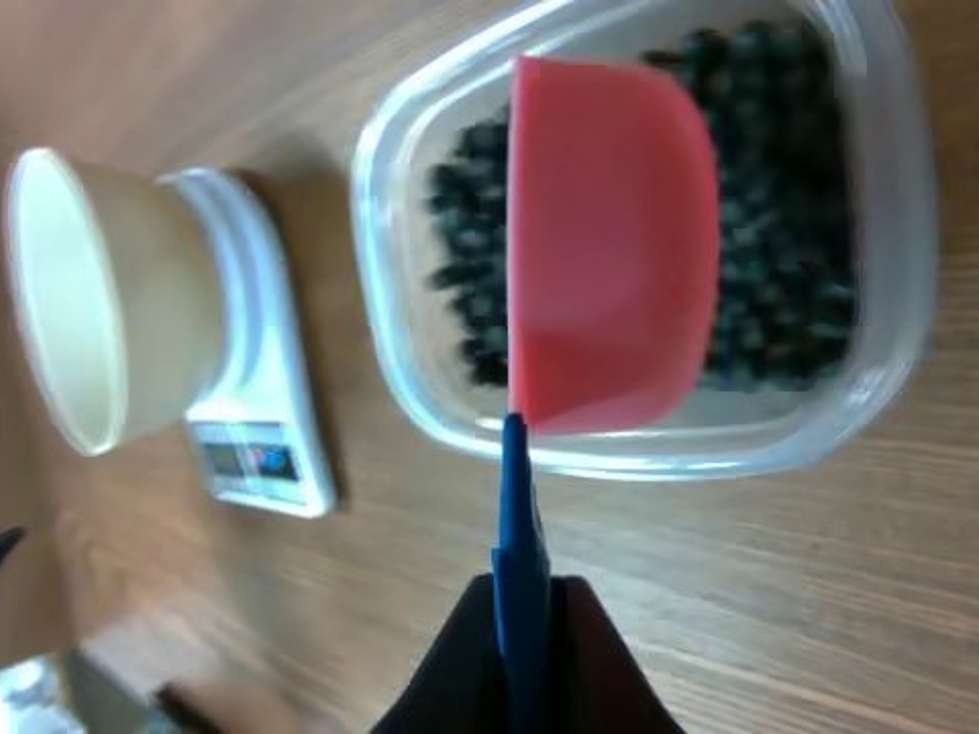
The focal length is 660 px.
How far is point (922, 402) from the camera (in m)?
0.186
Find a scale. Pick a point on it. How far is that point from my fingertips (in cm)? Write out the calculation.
Where the fingertips would meet: at (532, 608), depth: about 9.5 cm
Scale: at (251, 427), depth: about 41.6 cm
Forward = object depth - fingertip depth = 41.6 - 9.5 = 32.1 cm
Right of the fingertips: about -17.8 cm
Down from the fingertips: about 0.4 cm
Straight-line distance = sqrt(forward^2 + right^2 + down^2) = sqrt(32.1^2 + (-17.8)^2 + 0.4^2) = 36.7 cm
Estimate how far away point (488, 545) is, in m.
0.323
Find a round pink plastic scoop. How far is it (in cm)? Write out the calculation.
Position in the image: (614, 233)
Edges: (508, 245), (718, 245)
Size in pixels = 718 - 508 = 210 px
Physical size: about 3.9 cm
Depth = focal length * physical size / size in pixels = 660 * 3.9 / 210 = 12.3 cm
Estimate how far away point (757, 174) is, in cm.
15.7
